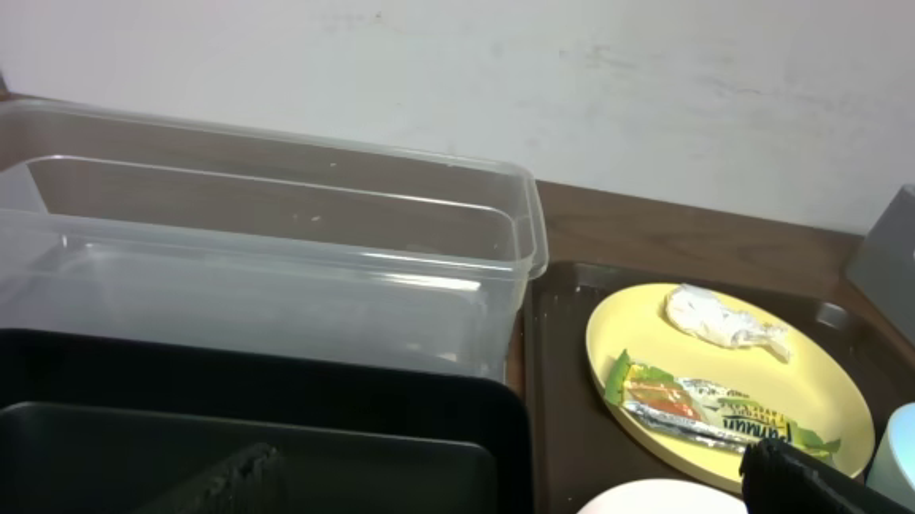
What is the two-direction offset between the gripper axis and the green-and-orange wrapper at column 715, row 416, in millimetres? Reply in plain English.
To line the gripper up with the green-and-orange wrapper at column 715, row 416 in its own frame, it should move 124mm to the right and 136mm down.

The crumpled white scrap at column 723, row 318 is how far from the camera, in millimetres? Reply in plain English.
The depth of the crumpled white scrap at column 723, row 318 is 383mm.

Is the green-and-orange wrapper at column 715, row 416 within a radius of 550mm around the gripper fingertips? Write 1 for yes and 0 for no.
1

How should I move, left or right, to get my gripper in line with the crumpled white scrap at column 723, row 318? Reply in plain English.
Compared with the jaws, the crumpled white scrap at column 723, row 318 is off to the right.

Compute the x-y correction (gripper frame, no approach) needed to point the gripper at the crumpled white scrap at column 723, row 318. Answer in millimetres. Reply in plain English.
In the gripper's own frame, pointing the fingers straight at the crumpled white scrap at column 723, row 318 calls for a shift of 157mm to the right and 117mm down.

